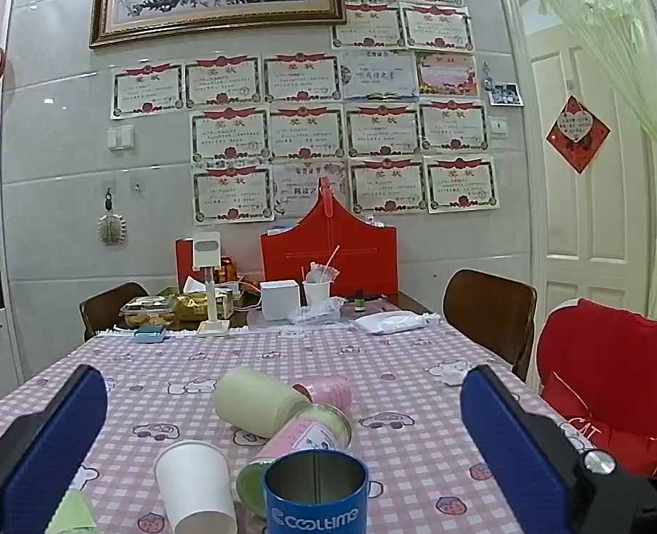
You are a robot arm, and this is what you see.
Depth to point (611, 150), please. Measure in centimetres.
191.5cm.
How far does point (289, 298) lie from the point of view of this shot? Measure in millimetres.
1112mm.
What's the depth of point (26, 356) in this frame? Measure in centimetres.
146.9cm.
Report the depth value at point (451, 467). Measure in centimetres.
42.3cm.
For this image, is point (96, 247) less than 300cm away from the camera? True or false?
True.
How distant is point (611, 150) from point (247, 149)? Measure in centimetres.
182.5cm.
